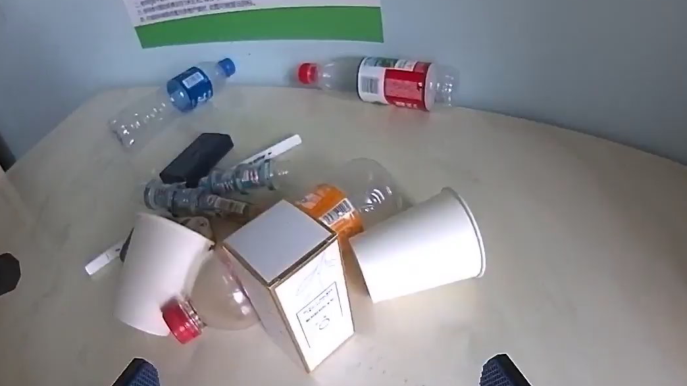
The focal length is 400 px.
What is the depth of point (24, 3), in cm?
67.7
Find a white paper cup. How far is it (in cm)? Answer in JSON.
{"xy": [429, 245], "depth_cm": 26.9}
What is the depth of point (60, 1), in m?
0.632
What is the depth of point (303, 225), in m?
0.213
